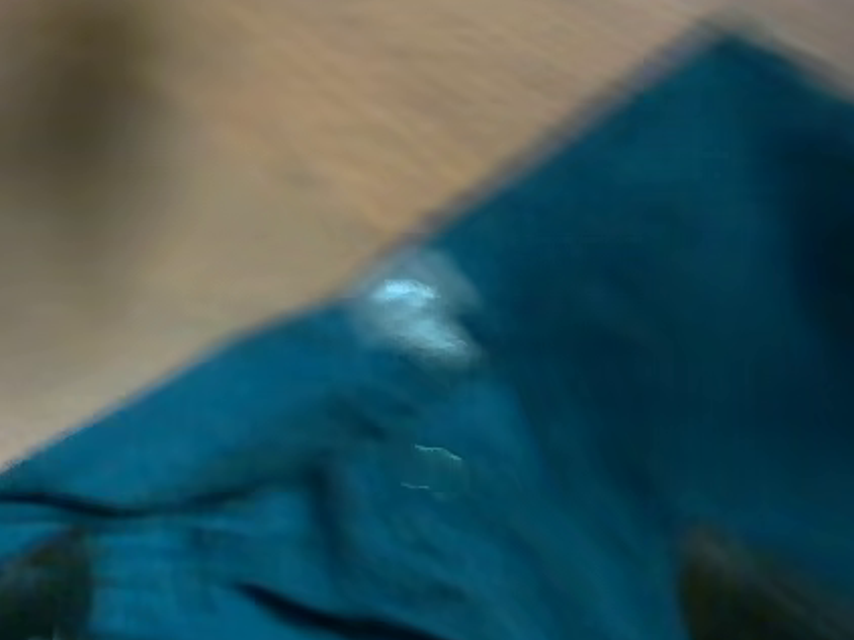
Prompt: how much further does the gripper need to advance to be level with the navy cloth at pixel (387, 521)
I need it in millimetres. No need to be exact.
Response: 132 millimetres.

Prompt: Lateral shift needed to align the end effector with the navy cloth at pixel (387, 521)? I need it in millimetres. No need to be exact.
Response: 3 millimetres right.

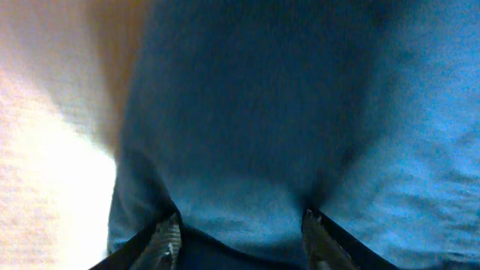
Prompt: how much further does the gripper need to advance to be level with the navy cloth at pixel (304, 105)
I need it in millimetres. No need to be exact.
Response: 23 millimetres.

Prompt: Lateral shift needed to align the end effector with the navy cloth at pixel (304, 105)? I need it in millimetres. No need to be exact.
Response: 26 millimetres right.

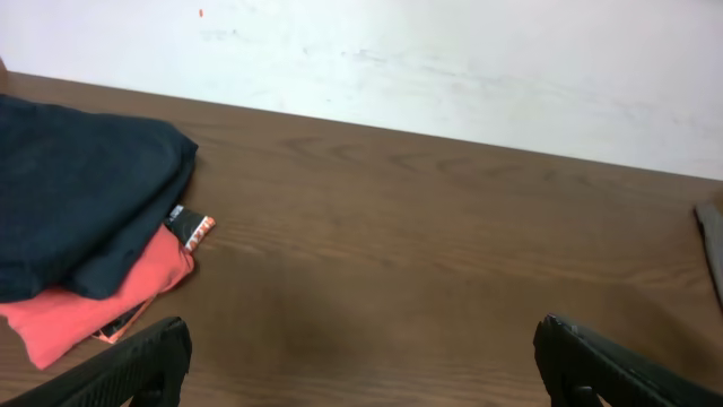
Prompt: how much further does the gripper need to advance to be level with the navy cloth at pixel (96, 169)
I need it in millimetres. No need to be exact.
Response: 298 millimetres.

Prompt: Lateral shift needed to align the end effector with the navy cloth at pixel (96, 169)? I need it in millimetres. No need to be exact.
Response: 291 millimetres left.

